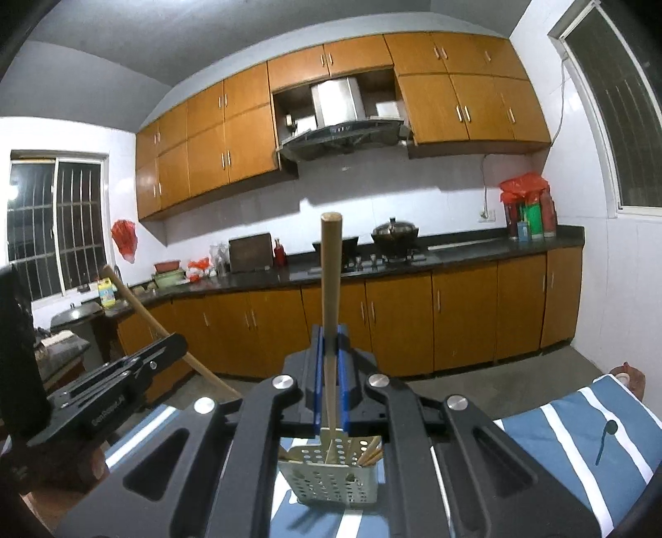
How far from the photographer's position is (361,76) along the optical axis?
144.7cm

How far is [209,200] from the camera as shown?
208.9cm

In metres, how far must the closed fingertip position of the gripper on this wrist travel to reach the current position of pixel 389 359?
1.519

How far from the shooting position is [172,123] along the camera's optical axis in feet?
5.680

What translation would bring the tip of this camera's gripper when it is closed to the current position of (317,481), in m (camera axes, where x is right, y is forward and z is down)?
(-0.018, 0.124, 0.246)

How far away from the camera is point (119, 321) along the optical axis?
1.264 metres

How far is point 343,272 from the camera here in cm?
149.2

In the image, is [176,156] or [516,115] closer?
[516,115]

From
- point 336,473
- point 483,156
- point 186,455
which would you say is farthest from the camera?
point 483,156

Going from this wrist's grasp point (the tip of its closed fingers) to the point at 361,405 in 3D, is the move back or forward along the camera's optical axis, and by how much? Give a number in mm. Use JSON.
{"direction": "back", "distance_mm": 58}

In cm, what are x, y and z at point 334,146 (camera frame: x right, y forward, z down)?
(3.9, 166.7, -88.2)

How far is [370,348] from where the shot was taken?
4.952 ft

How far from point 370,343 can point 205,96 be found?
2360 millimetres

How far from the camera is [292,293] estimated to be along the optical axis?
1.538 metres

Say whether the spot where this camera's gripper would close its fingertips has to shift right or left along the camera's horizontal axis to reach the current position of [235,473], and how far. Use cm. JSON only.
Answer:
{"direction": "left", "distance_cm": 2.3}

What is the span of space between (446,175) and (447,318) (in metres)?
1.109

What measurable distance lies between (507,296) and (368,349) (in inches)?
36.59

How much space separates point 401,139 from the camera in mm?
1680

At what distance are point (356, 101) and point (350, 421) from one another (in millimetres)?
1879

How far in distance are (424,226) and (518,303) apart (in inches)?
36.03

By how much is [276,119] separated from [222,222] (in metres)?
1.088

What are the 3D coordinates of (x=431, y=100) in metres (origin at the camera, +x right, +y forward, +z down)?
(0.681, 1.326, -1.131)

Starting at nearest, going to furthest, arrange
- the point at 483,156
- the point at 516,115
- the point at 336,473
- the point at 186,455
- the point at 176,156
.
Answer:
1. the point at 186,455
2. the point at 336,473
3. the point at 516,115
4. the point at 483,156
5. the point at 176,156

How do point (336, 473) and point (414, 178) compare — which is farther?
point (414, 178)

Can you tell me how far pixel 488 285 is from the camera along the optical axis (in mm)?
1285

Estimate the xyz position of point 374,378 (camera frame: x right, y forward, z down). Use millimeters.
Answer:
(15, 79, 36)

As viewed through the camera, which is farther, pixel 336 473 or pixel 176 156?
pixel 176 156
